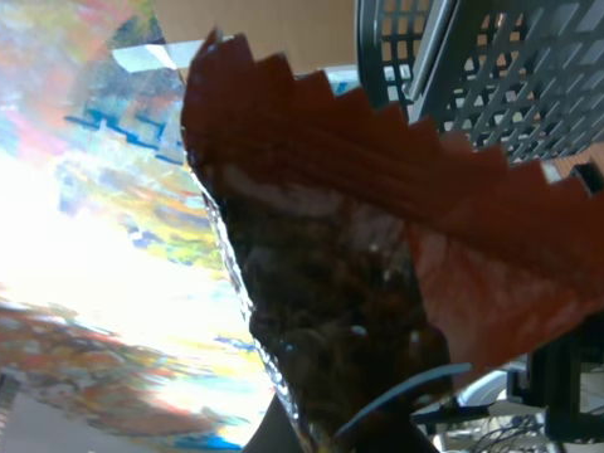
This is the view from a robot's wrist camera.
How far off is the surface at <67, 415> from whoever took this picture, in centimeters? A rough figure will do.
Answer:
about 282 centimeters
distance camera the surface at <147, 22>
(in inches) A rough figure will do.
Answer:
about 29 inches
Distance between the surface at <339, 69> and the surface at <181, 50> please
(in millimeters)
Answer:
about 299 millimeters
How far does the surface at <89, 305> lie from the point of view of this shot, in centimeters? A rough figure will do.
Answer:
about 159 centimeters
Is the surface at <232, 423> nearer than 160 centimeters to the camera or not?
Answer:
no
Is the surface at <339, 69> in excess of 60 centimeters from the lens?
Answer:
yes
